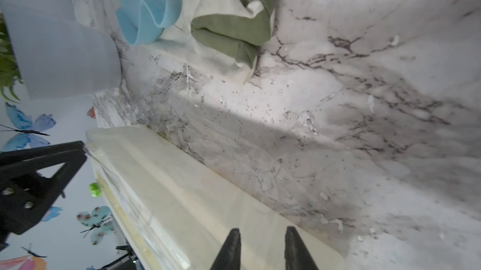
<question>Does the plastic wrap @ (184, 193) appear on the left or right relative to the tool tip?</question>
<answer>Left!</answer>
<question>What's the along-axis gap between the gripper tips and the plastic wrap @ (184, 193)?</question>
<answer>5.8 cm ahead.</answer>
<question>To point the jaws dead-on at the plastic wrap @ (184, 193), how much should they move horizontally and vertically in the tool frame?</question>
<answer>Go 6.5 cm left and 2.4 cm down.</answer>
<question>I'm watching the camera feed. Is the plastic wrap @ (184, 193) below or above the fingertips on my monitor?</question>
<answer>In the picture, the plastic wrap @ (184, 193) is above the fingertips.</answer>
